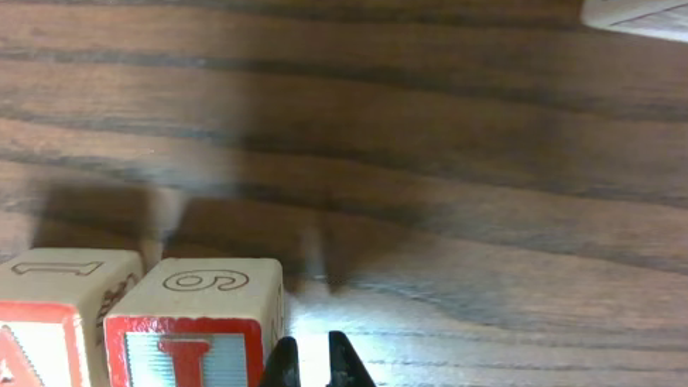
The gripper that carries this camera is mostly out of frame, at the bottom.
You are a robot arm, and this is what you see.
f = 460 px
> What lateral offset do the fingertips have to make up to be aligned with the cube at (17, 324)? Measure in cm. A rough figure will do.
Should be 5 cm left.
